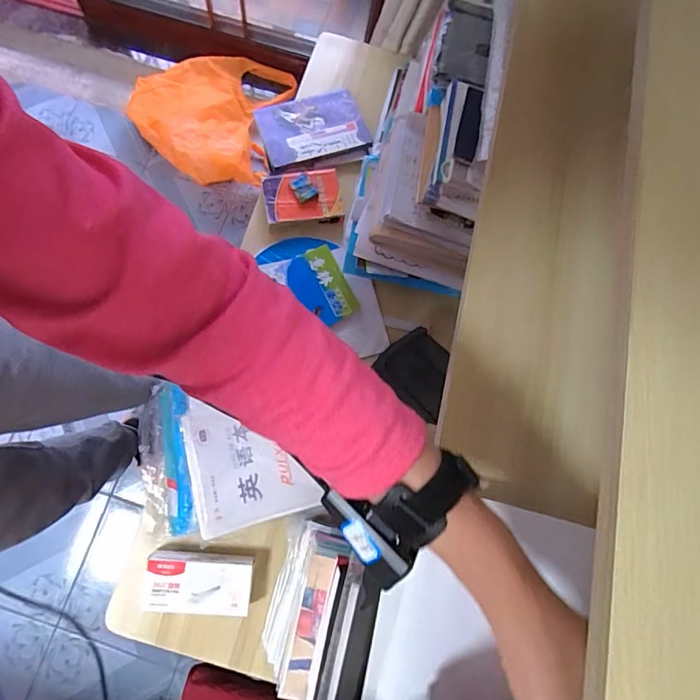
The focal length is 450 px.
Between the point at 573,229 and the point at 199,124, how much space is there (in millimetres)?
1155

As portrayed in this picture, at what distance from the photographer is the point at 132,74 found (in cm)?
134.6

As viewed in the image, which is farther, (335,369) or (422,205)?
(422,205)

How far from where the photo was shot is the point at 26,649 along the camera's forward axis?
1088mm

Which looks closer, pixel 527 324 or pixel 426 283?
pixel 527 324

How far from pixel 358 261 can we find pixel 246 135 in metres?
0.83

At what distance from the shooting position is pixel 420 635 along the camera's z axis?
0.35m

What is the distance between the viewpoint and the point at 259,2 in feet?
4.65

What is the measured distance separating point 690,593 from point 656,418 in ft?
0.21

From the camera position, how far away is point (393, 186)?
0.72 m

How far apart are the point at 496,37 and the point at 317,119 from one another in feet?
1.15

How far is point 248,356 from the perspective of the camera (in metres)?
0.24

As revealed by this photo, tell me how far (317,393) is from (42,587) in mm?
1258

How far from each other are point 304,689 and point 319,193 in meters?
0.78

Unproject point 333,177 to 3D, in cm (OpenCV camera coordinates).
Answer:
(-3.5, -34.1, 83.8)

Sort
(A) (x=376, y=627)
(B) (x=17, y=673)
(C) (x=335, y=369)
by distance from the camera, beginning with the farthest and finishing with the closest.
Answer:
1. (B) (x=17, y=673)
2. (A) (x=376, y=627)
3. (C) (x=335, y=369)

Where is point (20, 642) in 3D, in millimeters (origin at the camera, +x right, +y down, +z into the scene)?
(-792, 689, 1089)

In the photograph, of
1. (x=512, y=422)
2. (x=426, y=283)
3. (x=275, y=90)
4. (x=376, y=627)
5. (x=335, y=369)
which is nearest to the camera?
(x=335, y=369)

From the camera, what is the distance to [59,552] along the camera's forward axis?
112.1cm

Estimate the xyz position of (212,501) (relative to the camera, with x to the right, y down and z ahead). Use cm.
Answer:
(-21.7, 23.1, 71.0)

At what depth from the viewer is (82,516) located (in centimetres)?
117.1

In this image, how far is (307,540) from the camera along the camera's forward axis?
704 millimetres

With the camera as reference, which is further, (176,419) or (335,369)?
(176,419)
